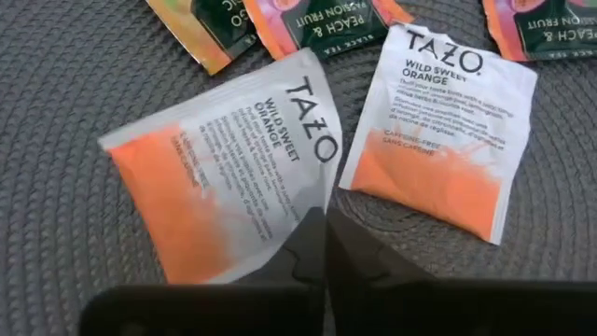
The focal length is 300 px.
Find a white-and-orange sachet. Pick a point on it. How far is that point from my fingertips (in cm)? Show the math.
Where the fingertips would meet: at (325, 221), depth ≈ 10.9 cm
White-and-orange sachet: at (219, 190), depth ≈ 10.9 cm
Ahead = object depth − fingertip depth = 10.9 − 10.9 = 0.0 cm
Right of the fingertips ≈ -3.8 cm
Down from the fingertips ≈ -1.1 cm
Total distance = √(ahead² + right² + down²) = √(0.0² + (-3.8)² + (-1.1)²) = 4.0 cm
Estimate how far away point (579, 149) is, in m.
0.12
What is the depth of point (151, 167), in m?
0.11
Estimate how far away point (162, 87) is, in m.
0.12
